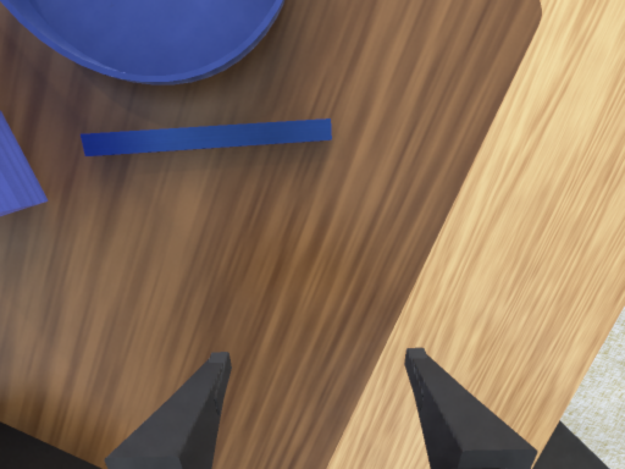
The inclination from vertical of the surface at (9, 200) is 0 deg.
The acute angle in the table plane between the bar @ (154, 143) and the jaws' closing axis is 2 deg.
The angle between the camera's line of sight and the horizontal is 75 deg.
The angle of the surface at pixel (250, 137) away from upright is 90 deg.
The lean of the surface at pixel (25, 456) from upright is 0 deg.
